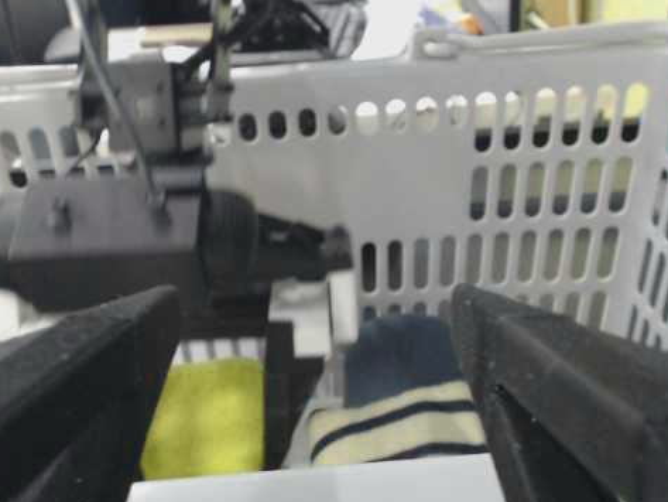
Input: Range to the point at [441, 296], in centimeters?
Output: 49.0 centimetres.
Input: Find any cloth. Give the pixel, then the depth in centimeters. It may not be in the frame, in which case answer none.
Output: [204, 417], 36.6 centimetres
